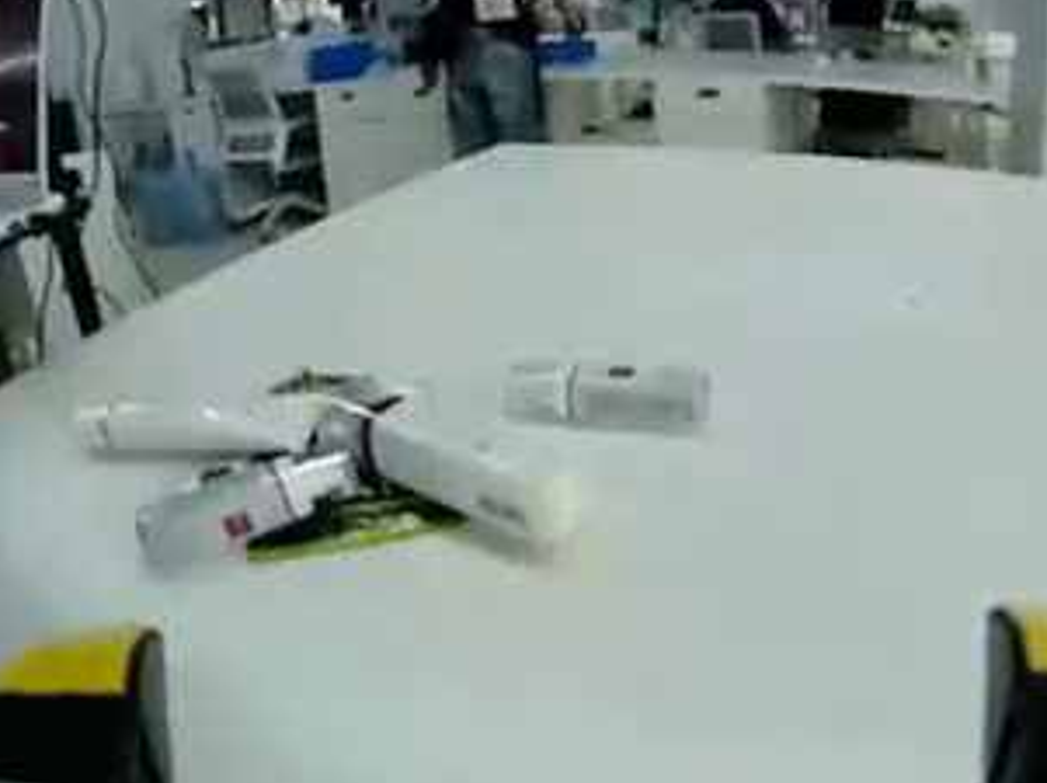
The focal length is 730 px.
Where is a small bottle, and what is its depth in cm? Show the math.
Position in the image: (554, 394)
Edge pixels: (508, 393), (706, 401)
Size in pixels = √((706 − 508)² + (401 − 393)²) = 198 px
Actual size ≈ 12.2 cm
Distance = focal length × actual size ÷ size in pixels = 730 × 12.2 ÷ 198 = 45.0 cm
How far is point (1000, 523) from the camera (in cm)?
31.3
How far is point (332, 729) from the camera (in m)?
0.24
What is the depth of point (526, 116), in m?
2.53
